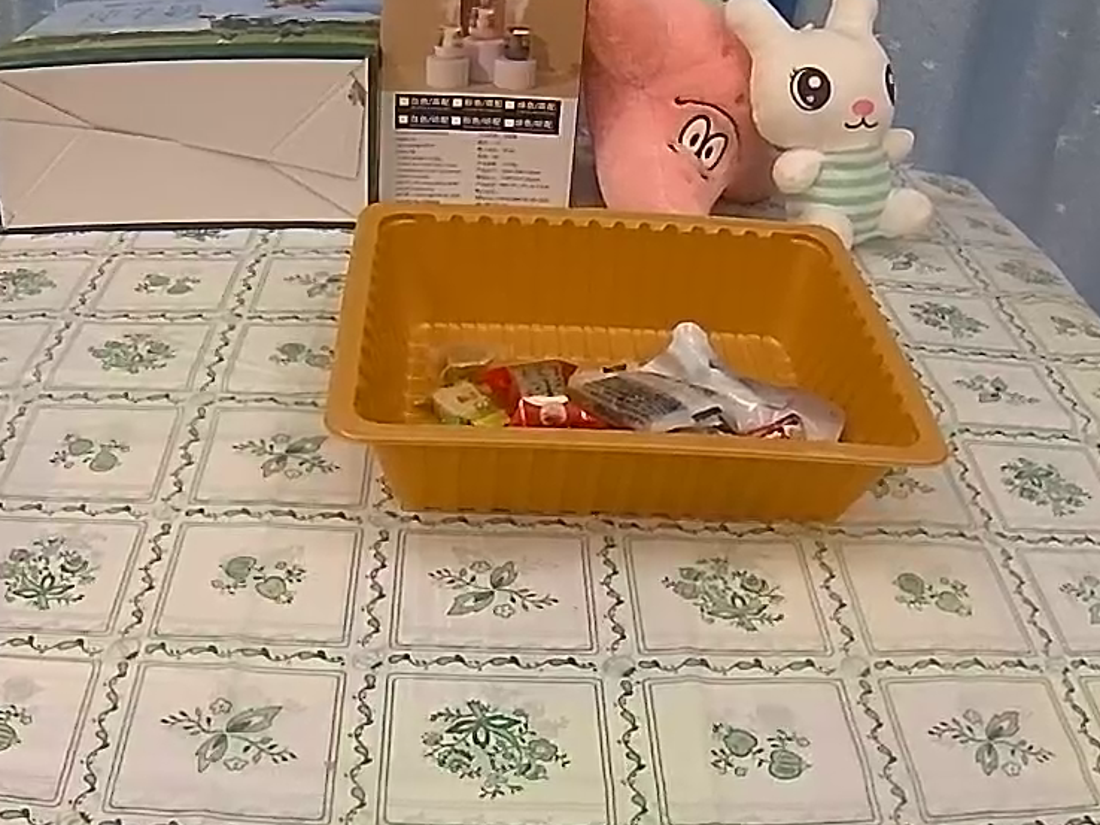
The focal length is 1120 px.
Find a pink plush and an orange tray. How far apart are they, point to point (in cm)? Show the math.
Pink plush: pixel (669, 108), depth ≈ 70.5 cm
Orange tray: pixel (871, 331), depth ≈ 53.3 cm
Gap across the image ≈ 20.8 cm
Depth gap = 70.5 - 53.3 = 17.2 cm
Total distance = sqrt(gap across the image^2 + depth gap^2) = sqrt(20.8^2 + 17.2^2) = 27.0 cm
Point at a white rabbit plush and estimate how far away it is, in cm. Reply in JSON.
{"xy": [833, 108], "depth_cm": 67.1}
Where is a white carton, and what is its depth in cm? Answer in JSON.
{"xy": [178, 137], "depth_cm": 66.7}
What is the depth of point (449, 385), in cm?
57.0
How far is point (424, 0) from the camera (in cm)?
63.8
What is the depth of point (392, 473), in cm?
48.2
